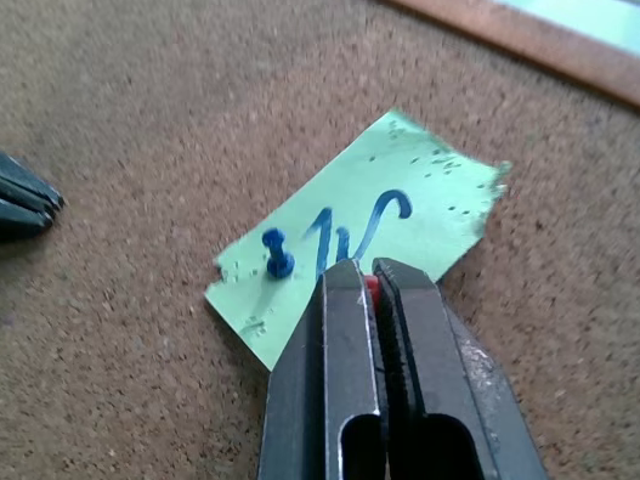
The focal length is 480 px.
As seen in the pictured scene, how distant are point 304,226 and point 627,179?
0.086 meters

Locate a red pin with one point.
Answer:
[369, 284]

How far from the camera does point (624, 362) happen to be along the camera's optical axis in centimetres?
10.2

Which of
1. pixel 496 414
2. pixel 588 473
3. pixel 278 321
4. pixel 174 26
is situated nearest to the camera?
pixel 496 414

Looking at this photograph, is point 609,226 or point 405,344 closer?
point 405,344

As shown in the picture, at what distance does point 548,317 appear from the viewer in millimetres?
109

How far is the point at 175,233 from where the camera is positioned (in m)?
0.137

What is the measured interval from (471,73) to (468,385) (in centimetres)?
11.8

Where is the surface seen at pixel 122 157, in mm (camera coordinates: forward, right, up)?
(156, -64, 27)

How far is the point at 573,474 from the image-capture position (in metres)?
0.093

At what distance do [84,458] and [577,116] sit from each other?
15.7cm

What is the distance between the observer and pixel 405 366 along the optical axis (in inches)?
2.52

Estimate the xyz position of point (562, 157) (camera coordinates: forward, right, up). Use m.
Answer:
(0.131, 0.066, 0.023)

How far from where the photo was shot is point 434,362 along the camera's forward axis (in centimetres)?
6.4

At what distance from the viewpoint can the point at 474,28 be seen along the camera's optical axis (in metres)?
0.159

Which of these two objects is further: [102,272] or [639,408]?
[102,272]

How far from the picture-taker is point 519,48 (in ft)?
0.496

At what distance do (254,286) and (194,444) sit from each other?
0.040 metres
